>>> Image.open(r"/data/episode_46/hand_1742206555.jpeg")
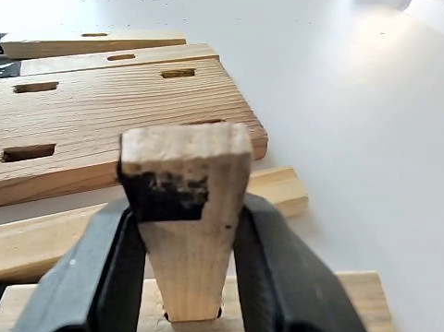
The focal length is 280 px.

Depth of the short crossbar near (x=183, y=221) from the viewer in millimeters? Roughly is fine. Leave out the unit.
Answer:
74
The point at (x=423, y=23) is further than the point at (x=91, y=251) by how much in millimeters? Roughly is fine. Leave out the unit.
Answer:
416
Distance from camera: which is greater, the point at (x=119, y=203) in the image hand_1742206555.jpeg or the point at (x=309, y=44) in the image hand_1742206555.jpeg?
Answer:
point at (x=309, y=44) in the image hand_1742206555.jpeg
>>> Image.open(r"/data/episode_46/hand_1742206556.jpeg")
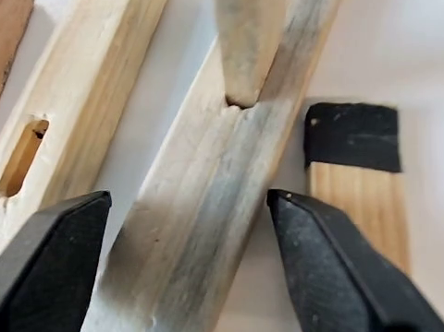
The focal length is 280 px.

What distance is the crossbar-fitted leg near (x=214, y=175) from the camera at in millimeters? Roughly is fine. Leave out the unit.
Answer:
94
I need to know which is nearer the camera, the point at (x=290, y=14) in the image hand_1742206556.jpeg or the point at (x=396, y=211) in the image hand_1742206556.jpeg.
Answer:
point at (x=396, y=211) in the image hand_1742206556.jpeg
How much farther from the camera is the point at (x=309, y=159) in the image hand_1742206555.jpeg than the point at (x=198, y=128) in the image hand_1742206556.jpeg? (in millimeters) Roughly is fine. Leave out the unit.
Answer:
143
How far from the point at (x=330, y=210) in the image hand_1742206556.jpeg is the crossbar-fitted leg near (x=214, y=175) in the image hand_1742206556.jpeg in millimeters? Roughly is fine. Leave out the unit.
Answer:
37
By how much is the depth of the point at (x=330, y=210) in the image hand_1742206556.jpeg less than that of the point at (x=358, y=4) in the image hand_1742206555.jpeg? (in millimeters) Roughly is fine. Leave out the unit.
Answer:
439
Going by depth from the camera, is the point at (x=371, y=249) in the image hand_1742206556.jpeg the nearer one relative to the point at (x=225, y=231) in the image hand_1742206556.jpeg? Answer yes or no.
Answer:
yes
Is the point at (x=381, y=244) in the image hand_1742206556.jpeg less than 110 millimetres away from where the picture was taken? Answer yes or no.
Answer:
yes
